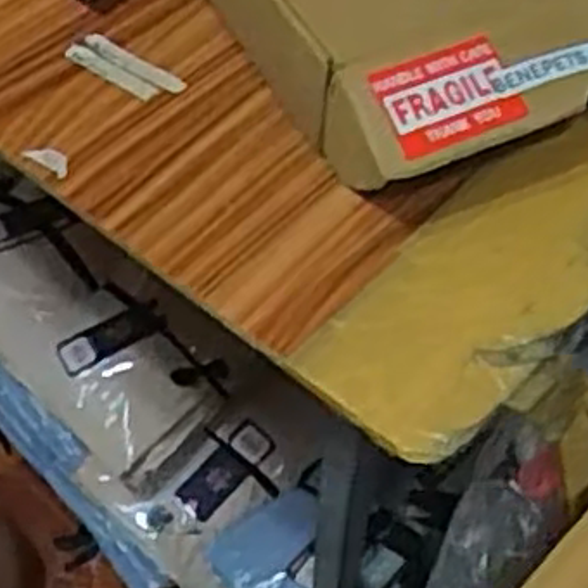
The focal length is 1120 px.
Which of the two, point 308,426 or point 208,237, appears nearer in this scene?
point 208,237

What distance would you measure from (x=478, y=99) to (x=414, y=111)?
0.039 metres

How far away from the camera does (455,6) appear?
0.638 metres

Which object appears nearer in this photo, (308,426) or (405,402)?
(405,402)

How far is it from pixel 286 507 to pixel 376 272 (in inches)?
26.81

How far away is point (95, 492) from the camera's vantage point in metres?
1.265

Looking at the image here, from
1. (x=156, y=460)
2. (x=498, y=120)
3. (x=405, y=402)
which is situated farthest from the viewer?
(x=156, y=460)

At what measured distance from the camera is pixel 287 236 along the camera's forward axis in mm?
610

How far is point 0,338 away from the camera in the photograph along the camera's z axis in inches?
51.13

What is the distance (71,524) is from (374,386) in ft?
3.267

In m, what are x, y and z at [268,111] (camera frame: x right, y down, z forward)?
(-0.015, -0.109, 0.670)

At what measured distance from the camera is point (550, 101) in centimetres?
60.3

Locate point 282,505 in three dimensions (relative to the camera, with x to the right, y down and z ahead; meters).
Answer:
(-0.013, 0.233, 1.232)

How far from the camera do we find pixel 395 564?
0.939m

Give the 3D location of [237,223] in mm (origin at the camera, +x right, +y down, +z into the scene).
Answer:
(-31, -38, 613)

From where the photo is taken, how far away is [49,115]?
66.8cm

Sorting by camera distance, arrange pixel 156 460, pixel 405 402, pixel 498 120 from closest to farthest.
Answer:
pixel 405 402, pixel 498 120, pixel 156 460

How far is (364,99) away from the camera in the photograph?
0.575 meters

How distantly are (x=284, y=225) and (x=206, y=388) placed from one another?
0.621 metres

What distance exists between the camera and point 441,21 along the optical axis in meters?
0.635

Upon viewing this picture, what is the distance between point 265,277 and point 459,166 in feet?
0.435

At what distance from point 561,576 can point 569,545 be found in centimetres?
1.5

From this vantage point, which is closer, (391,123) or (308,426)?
(391,123)
